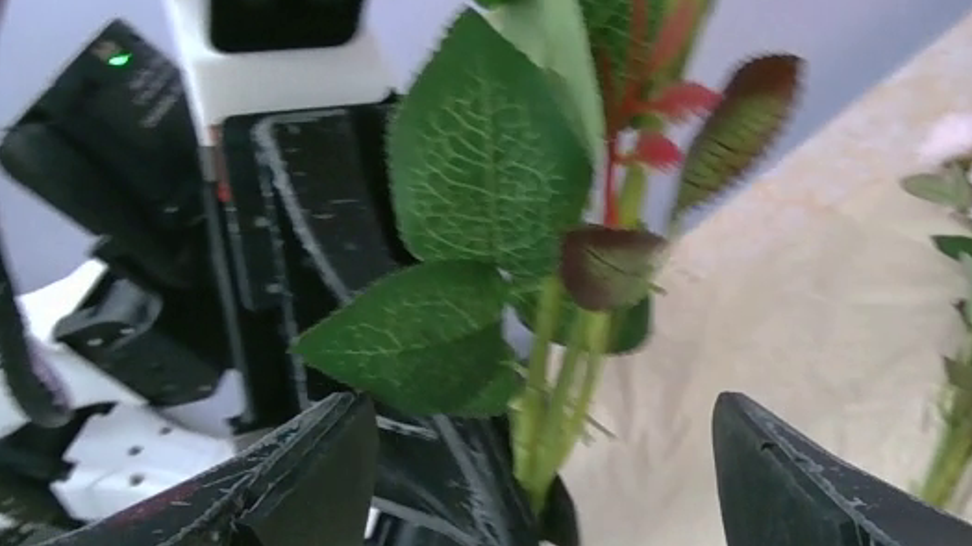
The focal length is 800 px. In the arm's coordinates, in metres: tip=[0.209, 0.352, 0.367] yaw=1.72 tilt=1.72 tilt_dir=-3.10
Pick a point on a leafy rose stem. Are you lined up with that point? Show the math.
Leafy rose stem: pixel (550, 413)
Spot straight below the gripper: (538, 410)
Gap right in the image ~ -0.003 m
Gap up in the image ~ 0.008 m
Image right, in the arm's axes = (cos(yaw), sin(yaw)) = (cos(1.72), sin(1.72)) = (-0.149, 0.989)
Image up, in the arm's axes = (-sin(yaw), cos(yaw)) = (-0.989, -0.149)
Move = gap right * image right + gap up * image up = -0.003 * (-0.149, 0.989) + 0.008 * (-0.989, -0.149) = (-0.007, -0.004) m
Target = tip + move = (0.209, 0.352) + (-0.007, -0.004) = (0.202, 0.348) m
Distance to move = sqrt((-0.007)**2 + (-0.004)**2) = 0.008 m
Lined up (within 0.02 m)? 0.008 < 0.02, so yes
